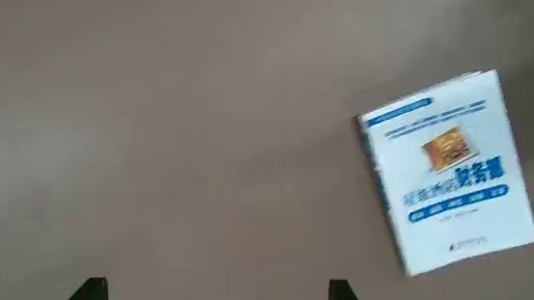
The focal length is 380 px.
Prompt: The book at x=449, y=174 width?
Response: 18 cm.

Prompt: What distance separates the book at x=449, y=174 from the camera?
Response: 49 cm.

